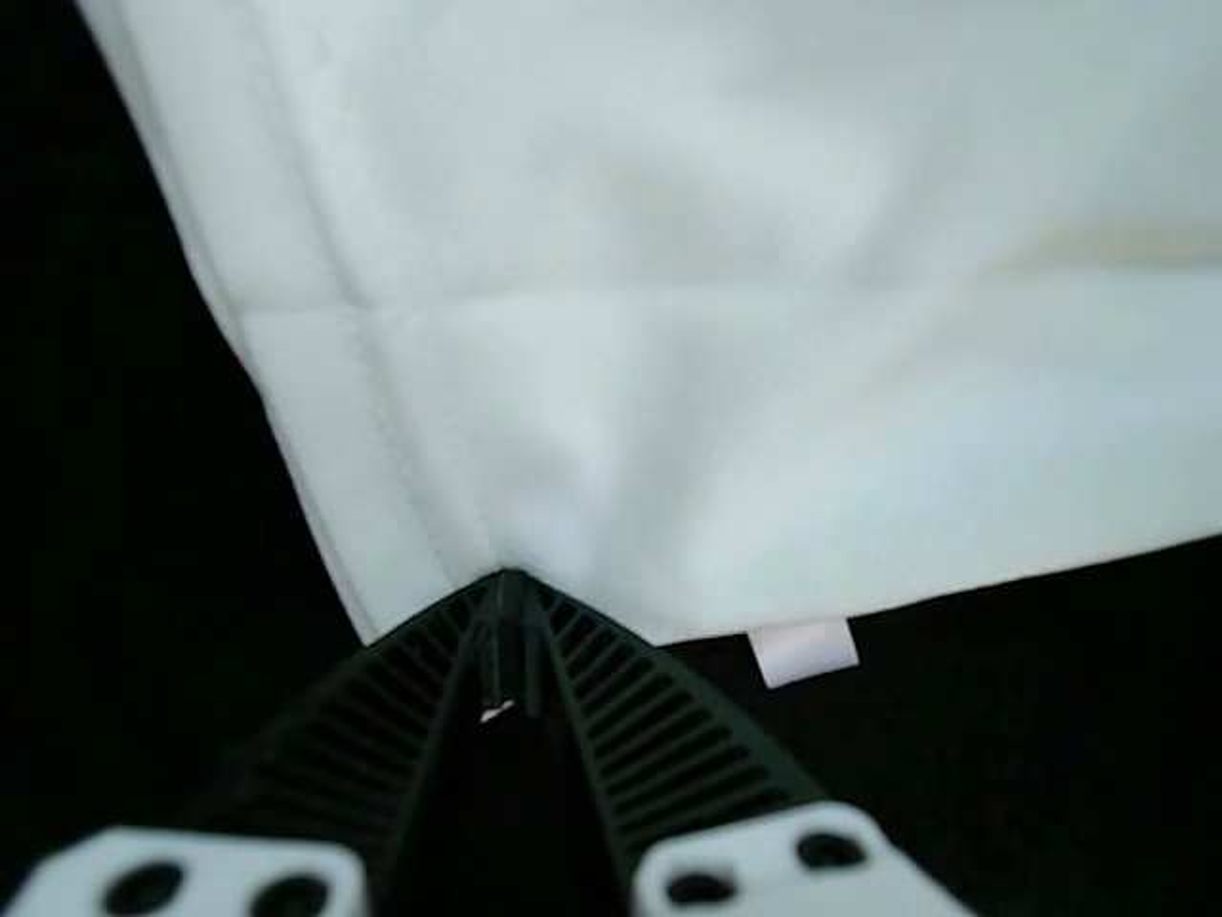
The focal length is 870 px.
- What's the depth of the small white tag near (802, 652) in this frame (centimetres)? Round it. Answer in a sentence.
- The estimated depth of the small white tag near (802, 652) from the camera is 16 cm.
